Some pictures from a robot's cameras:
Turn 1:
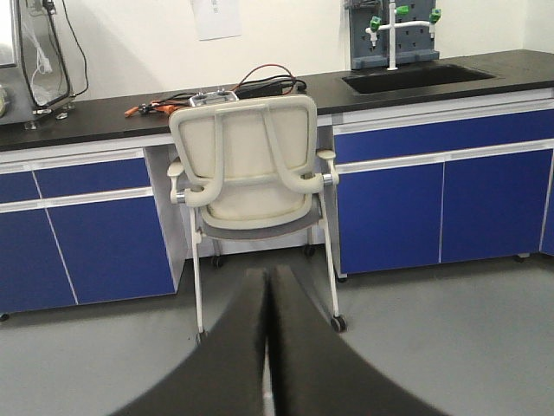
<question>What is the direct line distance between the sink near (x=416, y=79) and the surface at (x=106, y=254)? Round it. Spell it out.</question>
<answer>One hundred forty-five centimetres.</answer>
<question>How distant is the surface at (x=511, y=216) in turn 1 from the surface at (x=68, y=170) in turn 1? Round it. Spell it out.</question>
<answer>One hundred sixty-six centimetres.</answer>
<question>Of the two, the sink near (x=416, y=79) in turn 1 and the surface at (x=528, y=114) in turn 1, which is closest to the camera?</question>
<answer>The surface at (x=528, y=114) in turn 1.</answer>
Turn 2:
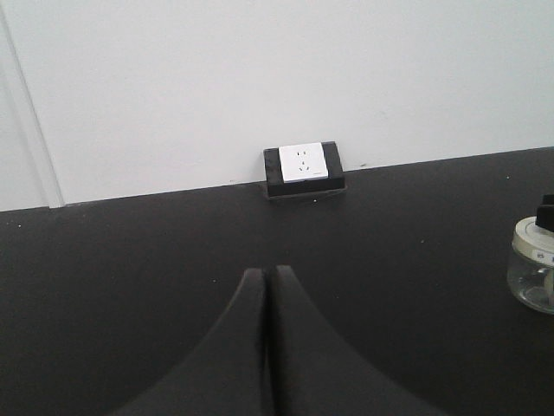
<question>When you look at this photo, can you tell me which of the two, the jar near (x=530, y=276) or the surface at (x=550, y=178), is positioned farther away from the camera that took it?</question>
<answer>The surface at (x=550, y=178).</answer>
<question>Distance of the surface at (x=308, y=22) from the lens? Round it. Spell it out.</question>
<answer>Seventy-seven centimetres.</answer>
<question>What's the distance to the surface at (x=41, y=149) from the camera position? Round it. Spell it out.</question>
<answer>Eighty-three centimetres.</answer>
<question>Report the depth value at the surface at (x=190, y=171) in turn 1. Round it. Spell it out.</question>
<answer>One hundred thirty-three centimetres.</answer>
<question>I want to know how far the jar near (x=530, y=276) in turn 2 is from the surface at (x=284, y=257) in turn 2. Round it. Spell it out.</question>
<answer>Twenty-nine centimetres.</answer>
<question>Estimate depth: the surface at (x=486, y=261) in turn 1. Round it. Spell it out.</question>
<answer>One hundred eighty-seven centimetres.</answer>
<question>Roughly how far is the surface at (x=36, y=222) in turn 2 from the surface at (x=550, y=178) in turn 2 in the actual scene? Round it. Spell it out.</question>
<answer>Ninety-two centimetres.</answer>
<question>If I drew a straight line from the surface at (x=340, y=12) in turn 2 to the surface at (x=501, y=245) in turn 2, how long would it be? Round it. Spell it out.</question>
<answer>Forty-seven centimetres.</answer>
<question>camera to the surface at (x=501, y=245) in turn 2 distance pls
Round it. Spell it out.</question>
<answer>Fifty-six centimetres.</answer>
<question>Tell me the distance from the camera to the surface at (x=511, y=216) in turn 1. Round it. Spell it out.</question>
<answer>One hundred sixty-seven centimetres.</answer>
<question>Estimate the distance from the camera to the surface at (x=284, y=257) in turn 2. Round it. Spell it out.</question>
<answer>Fifty-nine centimetres.</answer>
